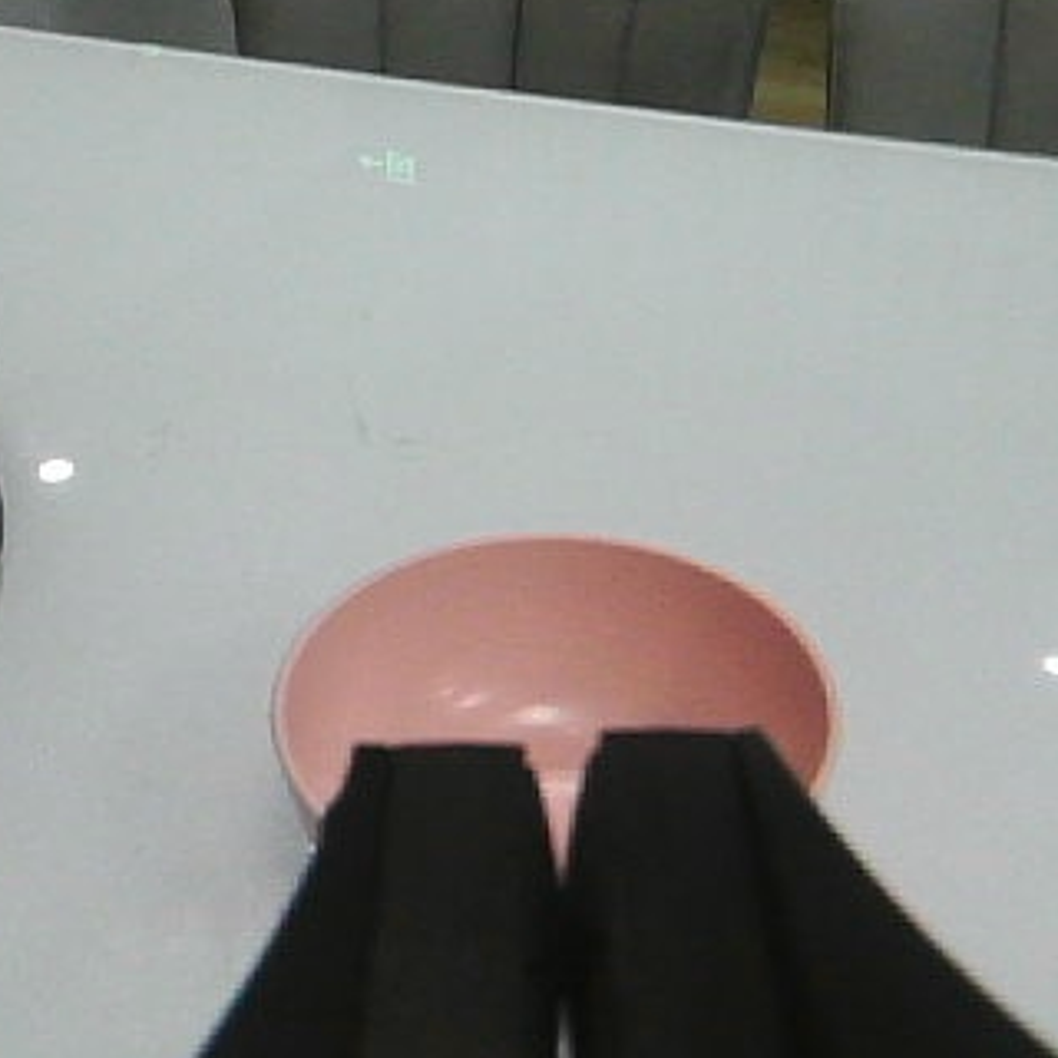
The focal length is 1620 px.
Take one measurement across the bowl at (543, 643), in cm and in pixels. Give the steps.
Real span ≈ 13.3 cm
Opposite edges: (276, 692), (831, 692)
Apparent span = 831 - 276 = 555 px
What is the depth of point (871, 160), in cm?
86.4
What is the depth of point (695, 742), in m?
0.12
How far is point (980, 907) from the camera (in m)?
0.41
